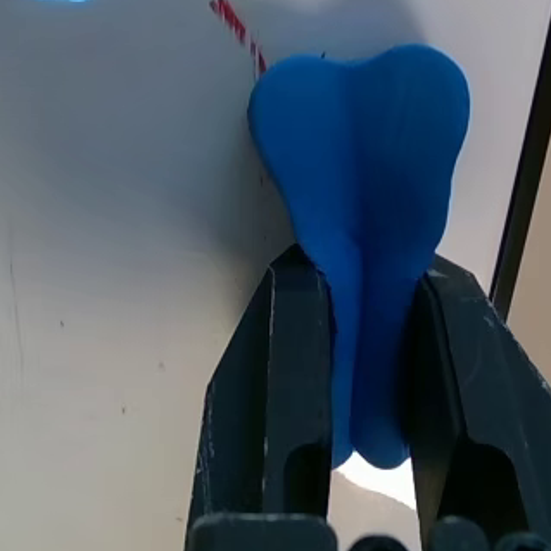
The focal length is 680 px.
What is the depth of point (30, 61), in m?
0.113
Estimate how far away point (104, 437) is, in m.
0.150
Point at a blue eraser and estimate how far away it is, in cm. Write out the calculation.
Position in the image: (358, 140)
Edges: (359, 61), (359, 453)
Size in the image = 453 - 61 = 392 px
True size ≈ 6.4 cm
Depth = focal length * true size / size in the image = 680 * 6.4 / 392 = 11.1 cm
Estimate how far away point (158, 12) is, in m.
0.118
